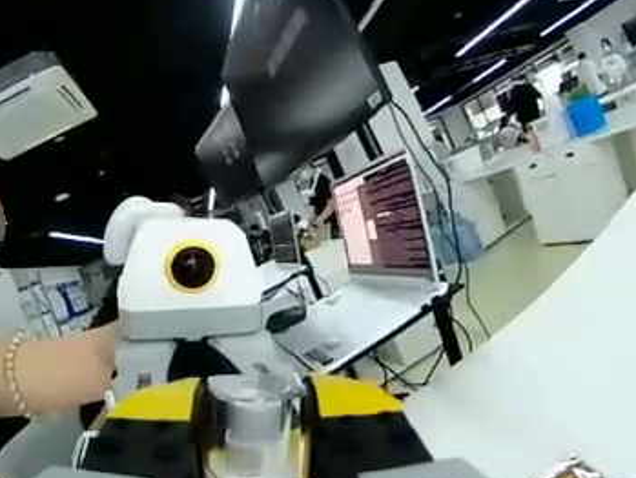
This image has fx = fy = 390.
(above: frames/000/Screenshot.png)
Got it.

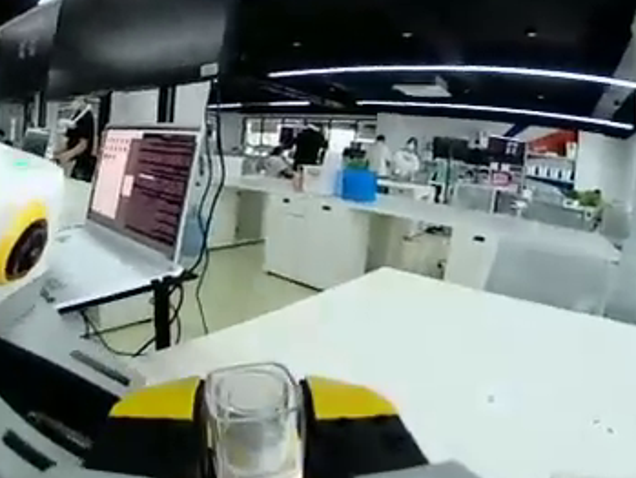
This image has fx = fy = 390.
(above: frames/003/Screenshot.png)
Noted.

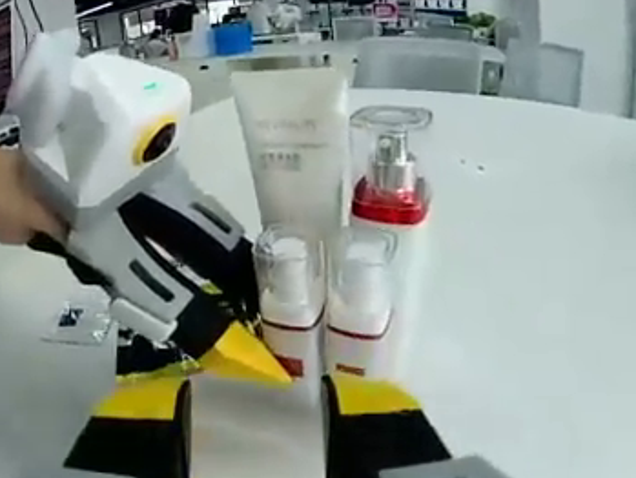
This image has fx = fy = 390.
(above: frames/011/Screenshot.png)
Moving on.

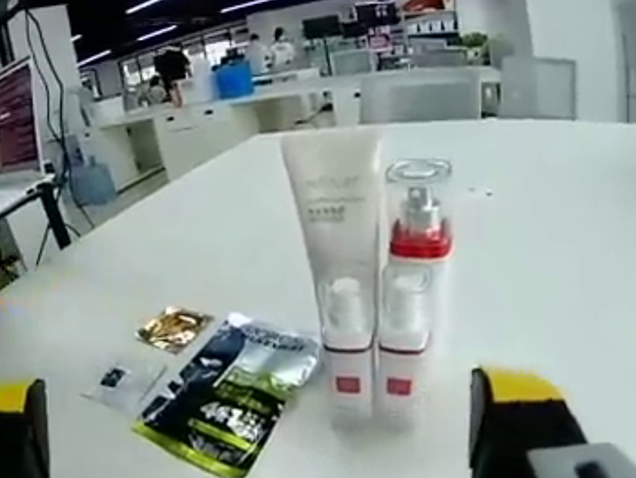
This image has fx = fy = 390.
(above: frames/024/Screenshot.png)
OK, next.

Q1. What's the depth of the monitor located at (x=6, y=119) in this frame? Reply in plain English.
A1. Estimated at 550 millimeters.

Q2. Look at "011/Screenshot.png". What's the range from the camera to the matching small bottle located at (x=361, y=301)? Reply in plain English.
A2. About 163 millimeters from the camera.

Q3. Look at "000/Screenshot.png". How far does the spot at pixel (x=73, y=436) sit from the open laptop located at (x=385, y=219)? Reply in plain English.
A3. It comes to 738 millimeters.

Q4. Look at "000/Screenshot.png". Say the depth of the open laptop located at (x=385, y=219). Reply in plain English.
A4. Approximately 731 millimeters.

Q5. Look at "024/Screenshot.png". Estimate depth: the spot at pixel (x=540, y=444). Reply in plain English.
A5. The spot at pixel (x=540, y=444) sits about 66 millimeters away.

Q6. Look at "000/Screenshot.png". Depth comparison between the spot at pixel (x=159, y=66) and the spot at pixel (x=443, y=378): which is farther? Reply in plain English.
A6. The spot at pixel (x=159, y=66), by depth.

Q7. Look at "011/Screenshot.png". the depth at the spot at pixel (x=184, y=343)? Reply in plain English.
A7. Depth: 166 millimeters.

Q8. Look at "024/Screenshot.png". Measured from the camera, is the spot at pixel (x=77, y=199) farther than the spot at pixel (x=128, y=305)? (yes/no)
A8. Yes.

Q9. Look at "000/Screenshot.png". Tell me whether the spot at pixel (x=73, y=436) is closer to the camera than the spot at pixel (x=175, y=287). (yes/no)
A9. No.

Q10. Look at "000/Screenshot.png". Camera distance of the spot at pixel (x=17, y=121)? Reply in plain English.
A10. Its depth is about 2046 millimeters.

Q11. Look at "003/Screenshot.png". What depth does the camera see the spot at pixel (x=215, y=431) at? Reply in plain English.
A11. That's 99 millimeters.

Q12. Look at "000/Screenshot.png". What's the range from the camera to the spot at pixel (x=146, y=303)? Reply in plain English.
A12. Approximately 177 millimeters.

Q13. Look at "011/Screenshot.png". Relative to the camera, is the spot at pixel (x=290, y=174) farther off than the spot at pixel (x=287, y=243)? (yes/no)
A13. Yes.

